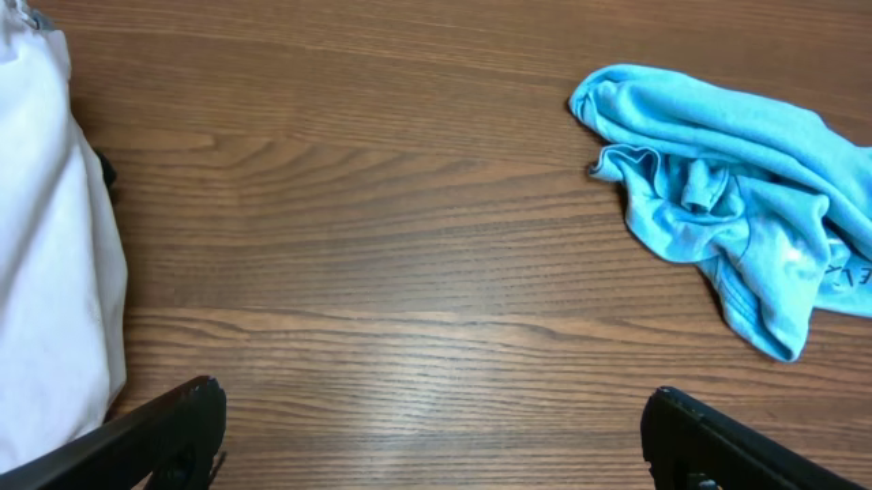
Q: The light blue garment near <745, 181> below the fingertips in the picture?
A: no
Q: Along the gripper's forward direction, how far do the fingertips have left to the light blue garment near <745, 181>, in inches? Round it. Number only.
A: 10
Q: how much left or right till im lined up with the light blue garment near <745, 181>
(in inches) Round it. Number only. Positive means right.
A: +9
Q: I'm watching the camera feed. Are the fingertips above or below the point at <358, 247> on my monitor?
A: below
